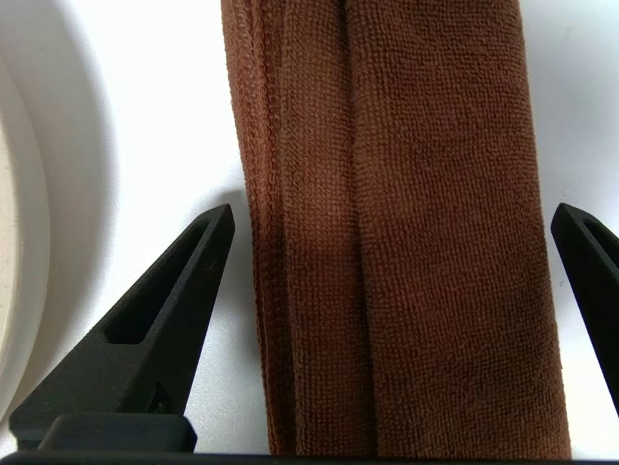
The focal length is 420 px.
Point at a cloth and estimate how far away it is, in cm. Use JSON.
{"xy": [403, 258], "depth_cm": 10.7}
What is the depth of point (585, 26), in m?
0.165
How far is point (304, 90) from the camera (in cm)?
10.8
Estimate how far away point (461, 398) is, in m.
0.108
